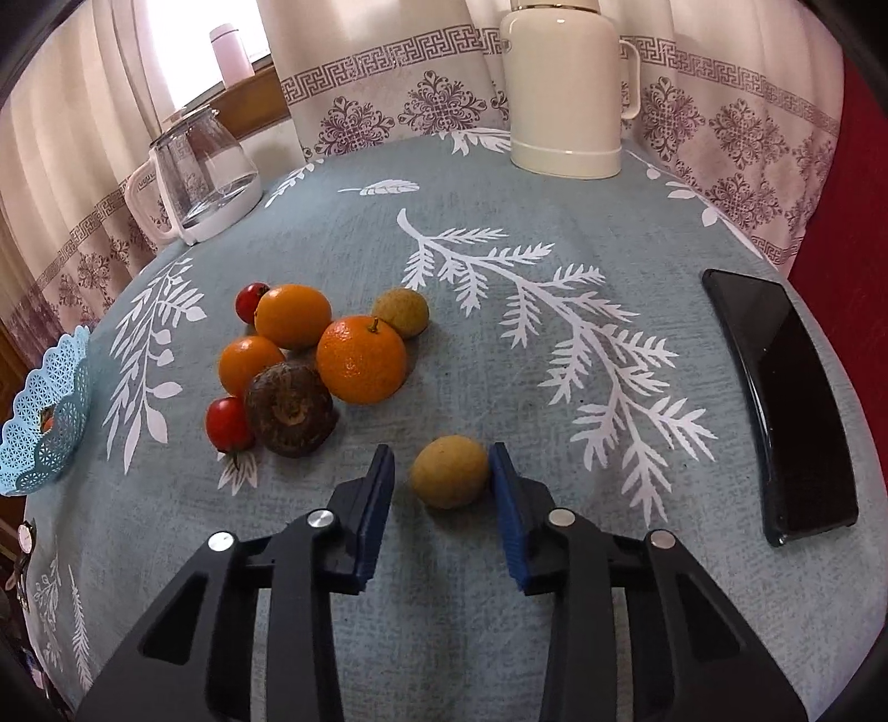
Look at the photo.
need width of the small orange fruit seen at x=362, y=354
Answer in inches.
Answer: 1.6
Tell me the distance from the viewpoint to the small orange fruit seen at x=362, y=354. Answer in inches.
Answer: 5.4
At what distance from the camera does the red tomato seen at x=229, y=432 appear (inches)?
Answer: 5.5
